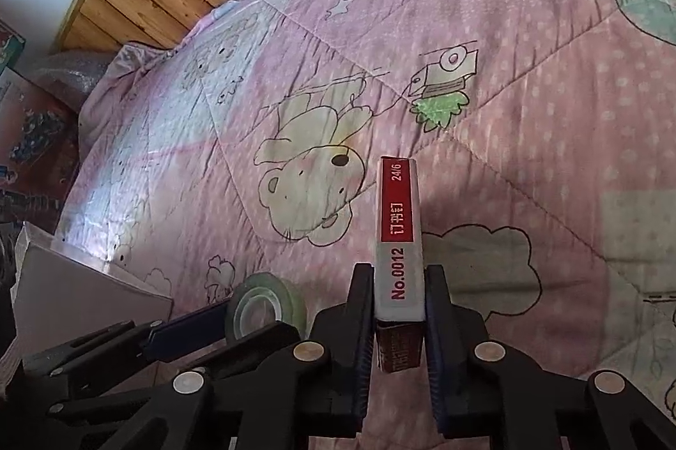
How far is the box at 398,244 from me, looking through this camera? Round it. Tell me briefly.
12 cm from the camera.
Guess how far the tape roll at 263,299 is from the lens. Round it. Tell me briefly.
Roughly 17 cm.
